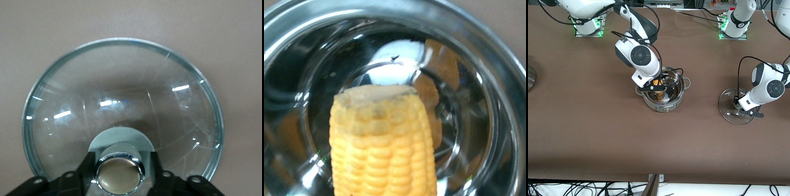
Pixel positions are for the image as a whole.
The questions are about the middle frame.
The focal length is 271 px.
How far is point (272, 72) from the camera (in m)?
0.190
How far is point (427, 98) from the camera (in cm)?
27.3
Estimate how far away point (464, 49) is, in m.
0.135
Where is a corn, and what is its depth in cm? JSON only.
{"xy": [385, 182], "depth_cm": 10.1}
